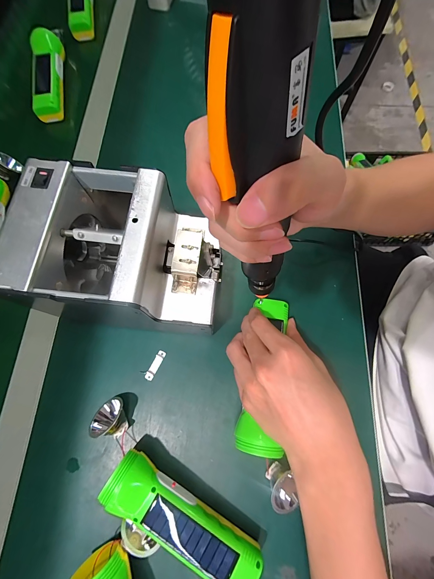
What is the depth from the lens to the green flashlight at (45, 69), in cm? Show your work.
Edges: (46, 28), (49, 123)
Actual size across the line of sight ≈ 16.7 cm
Size in the image = √((49 - 46)² + (123 - 28)²) = 95 px
Focal length ≈ 250 px
Depth = focal length · actual size / size in the image = 250 · 16.7 / 95 = 43.9 cm
